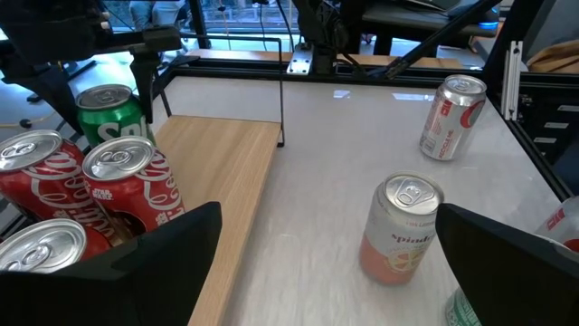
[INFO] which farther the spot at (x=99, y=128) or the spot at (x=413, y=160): The spot at (x=413, y=160)
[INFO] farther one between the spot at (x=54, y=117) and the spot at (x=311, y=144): The spot at (x=54, y=117)
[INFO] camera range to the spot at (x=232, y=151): 420 millimetres
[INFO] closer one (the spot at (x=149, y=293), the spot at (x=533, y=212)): The spot at (x=149, y=293)
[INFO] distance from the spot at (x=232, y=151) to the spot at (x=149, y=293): 361 millimetres
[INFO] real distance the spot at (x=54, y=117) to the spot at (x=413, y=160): 2490 millimetres
